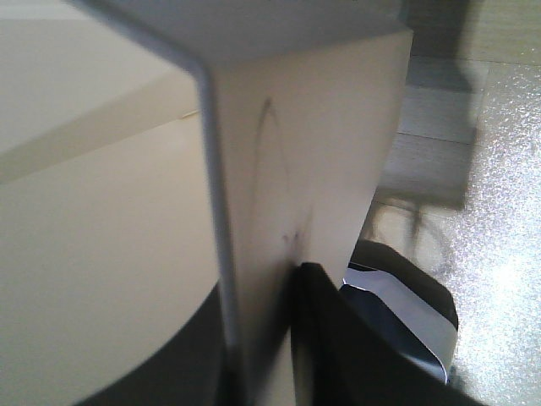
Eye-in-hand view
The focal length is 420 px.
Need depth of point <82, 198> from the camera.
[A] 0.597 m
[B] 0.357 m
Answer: [B] 0.357 m
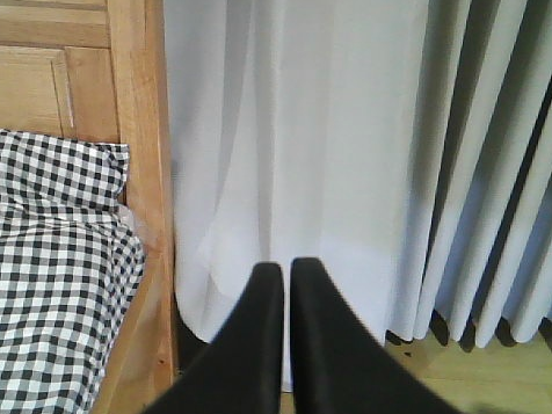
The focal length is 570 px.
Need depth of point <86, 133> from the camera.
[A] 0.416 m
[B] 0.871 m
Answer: [B] 0.871 m
